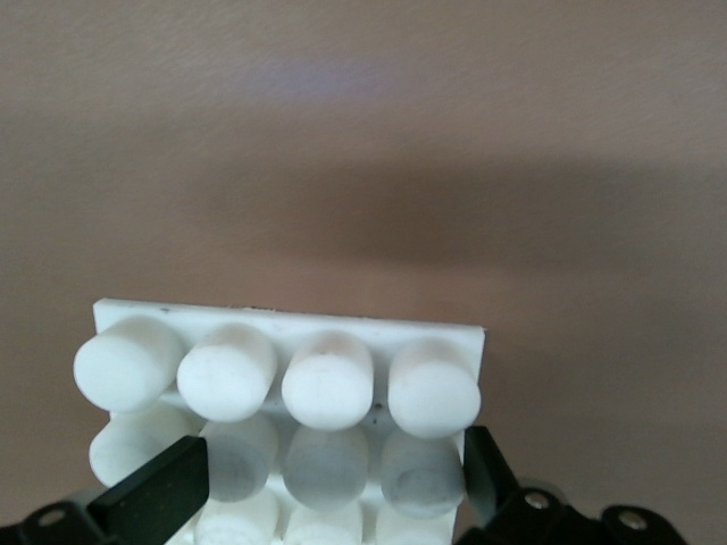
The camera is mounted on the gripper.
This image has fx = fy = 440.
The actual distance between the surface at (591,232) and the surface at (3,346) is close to 20.3 cm.
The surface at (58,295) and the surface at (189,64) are 9.0 cm apart.
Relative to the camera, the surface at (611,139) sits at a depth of 12.5 cm.
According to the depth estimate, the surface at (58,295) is 14.9 cm from the camera.
